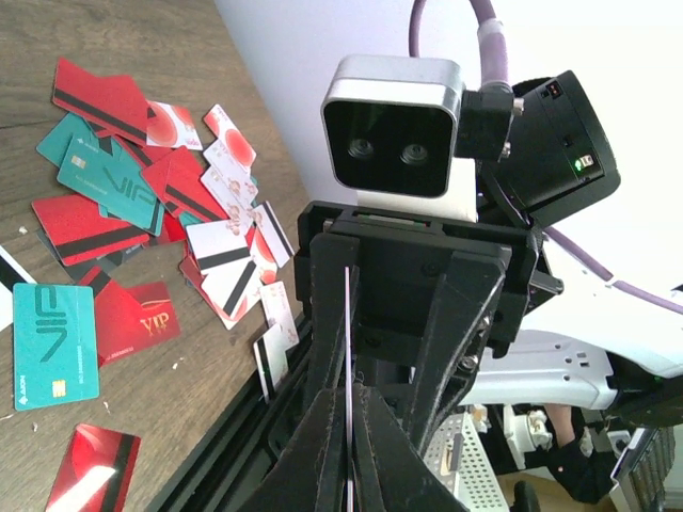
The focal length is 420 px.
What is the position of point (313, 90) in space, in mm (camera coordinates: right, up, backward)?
(-54, 279, -685)

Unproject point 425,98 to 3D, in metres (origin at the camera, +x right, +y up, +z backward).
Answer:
(0.023, 0.047, -0.121)

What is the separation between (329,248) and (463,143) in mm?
62

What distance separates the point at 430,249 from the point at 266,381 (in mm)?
378

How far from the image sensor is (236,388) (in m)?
0.437

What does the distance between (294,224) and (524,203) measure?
451 millimetres

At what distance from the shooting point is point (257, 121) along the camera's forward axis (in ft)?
2.078

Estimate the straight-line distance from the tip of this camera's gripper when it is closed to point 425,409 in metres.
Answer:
0.039

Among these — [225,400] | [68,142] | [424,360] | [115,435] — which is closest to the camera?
[424,360]

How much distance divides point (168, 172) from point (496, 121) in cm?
39.2

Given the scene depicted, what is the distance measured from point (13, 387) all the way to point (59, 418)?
3.7 cm

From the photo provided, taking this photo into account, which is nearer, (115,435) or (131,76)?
(115,435)

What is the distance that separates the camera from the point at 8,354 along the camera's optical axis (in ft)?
0.891

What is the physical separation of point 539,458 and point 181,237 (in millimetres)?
1467

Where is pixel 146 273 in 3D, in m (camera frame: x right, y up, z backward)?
(-0.183, -0.013, -0.382)

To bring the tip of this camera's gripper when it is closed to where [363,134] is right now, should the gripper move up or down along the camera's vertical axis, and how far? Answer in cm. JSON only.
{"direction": "up", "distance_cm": 7.5}

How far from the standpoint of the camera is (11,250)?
0.290 metres

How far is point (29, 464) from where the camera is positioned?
0.264 meters

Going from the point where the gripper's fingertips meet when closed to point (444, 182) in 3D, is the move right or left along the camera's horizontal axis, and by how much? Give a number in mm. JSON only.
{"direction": "right", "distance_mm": 33}

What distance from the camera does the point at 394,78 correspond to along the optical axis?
5.01 inches

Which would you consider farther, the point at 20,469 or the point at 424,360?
the point at 20,469

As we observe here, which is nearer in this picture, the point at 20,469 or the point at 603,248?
the point at 20,469

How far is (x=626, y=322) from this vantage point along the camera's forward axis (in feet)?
1.040

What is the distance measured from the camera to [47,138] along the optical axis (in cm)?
33.8

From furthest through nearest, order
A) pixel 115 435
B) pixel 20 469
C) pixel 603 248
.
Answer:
1. pixel 603 248
2. pixel 115 435
3. pixel 20 469

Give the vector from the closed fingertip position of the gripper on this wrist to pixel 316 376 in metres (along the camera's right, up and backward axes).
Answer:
(-0.010, -0.003, -0.042)

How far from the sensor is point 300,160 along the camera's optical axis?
74.0 centimetres
